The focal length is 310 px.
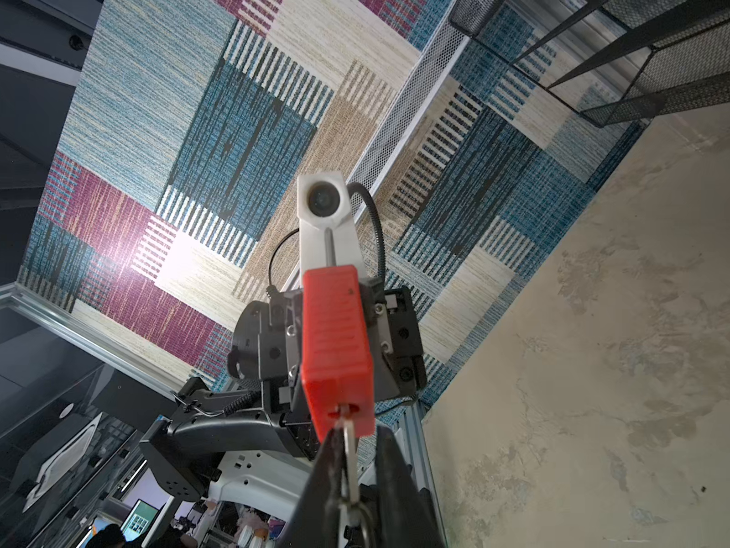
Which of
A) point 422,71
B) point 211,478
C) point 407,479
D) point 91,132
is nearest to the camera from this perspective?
point 407,479

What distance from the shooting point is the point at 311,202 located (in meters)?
0.204

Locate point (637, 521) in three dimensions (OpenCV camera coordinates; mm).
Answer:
(247, 210, 286)

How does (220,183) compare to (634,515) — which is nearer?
(634,515)

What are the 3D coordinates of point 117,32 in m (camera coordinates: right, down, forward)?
(-0.460, -0.420, 0.559)

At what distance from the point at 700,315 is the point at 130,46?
36.78 inches

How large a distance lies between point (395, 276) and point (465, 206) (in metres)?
0.201

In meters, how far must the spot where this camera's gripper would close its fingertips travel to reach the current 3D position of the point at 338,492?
0.026

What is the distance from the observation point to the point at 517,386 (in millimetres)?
494

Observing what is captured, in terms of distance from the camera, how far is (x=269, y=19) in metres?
0.557

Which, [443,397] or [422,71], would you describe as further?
[443,397]

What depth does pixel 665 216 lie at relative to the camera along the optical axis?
0.416 m

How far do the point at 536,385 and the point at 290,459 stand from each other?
1.220 feet

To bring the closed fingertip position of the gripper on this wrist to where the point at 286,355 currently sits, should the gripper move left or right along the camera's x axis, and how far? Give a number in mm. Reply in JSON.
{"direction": "left", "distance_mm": 48}

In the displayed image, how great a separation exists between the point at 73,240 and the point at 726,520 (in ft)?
3.393

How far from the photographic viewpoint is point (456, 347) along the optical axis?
28.50 inches

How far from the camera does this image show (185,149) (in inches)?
24.17

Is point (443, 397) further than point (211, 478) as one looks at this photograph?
Yes

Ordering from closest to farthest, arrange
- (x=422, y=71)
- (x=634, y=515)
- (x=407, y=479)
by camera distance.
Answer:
(x=407, y=479)
(x=634, y=515)
(x=422, y=71)

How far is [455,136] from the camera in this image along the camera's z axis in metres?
0.609

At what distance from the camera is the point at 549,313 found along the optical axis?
1.685 feet

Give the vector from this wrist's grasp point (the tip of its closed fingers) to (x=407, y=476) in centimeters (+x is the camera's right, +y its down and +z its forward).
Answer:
(1.2, -0.5, -2.2)

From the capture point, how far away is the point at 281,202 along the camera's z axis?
2.106ft

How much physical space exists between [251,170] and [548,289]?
23.69 inches

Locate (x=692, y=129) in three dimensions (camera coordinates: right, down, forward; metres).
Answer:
(0.474, -0.195, 0.449)

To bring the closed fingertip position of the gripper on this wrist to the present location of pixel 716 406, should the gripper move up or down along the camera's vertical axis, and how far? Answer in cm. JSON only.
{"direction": "down", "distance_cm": 6.0}

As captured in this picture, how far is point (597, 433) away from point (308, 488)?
415 mm
